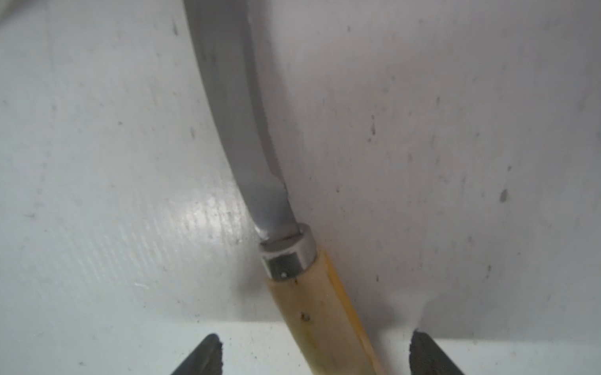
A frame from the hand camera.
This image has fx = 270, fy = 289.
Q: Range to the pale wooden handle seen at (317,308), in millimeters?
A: 76
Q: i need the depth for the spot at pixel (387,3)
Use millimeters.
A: 63
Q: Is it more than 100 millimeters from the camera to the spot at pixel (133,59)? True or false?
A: false
